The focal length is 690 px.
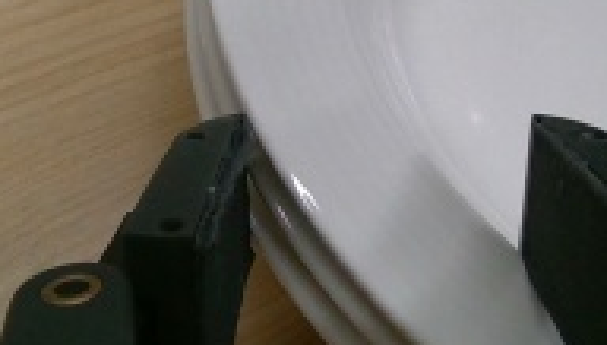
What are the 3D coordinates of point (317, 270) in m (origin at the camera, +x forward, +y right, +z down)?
(0.092, 0.002, 0.013)

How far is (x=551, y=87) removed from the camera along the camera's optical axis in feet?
0.558

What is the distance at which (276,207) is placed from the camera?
0.311 ft

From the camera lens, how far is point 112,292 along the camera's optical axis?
68mm

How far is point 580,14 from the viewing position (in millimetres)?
185

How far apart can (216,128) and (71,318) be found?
0.036m

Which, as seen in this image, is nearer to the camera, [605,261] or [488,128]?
[605,261]

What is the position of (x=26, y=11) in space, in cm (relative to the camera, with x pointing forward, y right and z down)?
(16.8, -6.8, -4.0)

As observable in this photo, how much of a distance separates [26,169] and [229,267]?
0.272 ft

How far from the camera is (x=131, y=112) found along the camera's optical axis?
0.161 m

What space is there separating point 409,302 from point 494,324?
0.012 metres

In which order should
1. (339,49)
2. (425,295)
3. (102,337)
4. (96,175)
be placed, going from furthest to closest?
1. (96,175)
2. (339,49)
3. (425,295)
4. (102,337)

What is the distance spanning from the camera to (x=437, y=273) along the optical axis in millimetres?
91

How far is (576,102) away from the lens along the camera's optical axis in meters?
0.170

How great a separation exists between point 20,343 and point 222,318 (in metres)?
0.024

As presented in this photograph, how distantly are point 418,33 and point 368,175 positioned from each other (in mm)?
77

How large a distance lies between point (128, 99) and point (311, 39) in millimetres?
69

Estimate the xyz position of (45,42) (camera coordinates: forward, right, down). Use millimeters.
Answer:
(165, -61, -31)

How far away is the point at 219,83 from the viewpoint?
103 mm

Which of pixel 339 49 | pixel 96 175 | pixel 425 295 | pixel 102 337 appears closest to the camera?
pixel 102 337

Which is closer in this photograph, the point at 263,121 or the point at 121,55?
the point at 263,121

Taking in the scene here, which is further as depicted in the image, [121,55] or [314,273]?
[121,55]

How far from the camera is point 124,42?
0.171 metres
